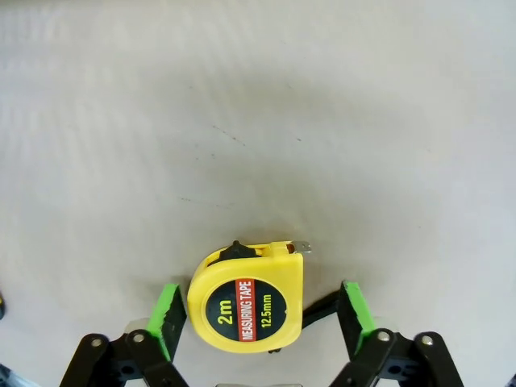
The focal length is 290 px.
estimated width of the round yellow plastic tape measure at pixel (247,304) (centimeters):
5.4
